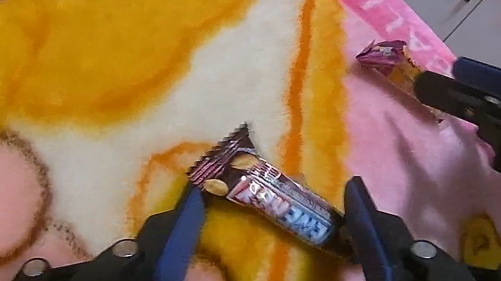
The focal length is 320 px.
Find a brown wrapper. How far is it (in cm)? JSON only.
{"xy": [232, 172], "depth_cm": 11.5}
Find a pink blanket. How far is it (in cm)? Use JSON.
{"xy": [49, 64], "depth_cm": 11.8}
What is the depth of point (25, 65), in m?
0.112
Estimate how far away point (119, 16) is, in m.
0.149
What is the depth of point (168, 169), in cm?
11.7
